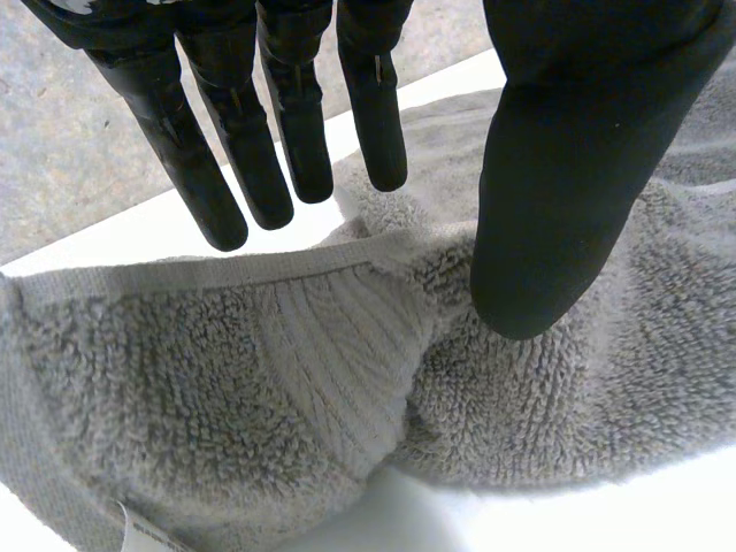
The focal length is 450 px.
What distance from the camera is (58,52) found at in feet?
1.600

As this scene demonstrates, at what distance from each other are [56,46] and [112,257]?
23.6cm

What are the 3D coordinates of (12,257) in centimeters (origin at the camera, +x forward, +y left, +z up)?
(53.0, 42.3, 2.7)

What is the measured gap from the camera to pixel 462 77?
0.680m

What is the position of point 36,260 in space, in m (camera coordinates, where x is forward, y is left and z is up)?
(0.520, 0.387, 0.023)

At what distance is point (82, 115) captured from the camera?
518 mm

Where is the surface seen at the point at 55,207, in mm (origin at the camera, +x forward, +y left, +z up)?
(535, 375, 87)

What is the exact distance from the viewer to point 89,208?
0.552m

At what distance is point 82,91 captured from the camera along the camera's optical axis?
0.510m

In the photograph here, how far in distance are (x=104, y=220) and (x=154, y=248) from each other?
0.466ft

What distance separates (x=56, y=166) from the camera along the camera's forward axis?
52.2 cm

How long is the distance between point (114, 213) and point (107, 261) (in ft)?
0.372

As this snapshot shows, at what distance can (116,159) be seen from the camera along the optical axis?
0.550 metres

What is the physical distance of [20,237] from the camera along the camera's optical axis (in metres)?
0.528

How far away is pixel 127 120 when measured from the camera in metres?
0.541

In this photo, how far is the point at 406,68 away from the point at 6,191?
557mm

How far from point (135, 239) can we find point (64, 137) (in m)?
0.149
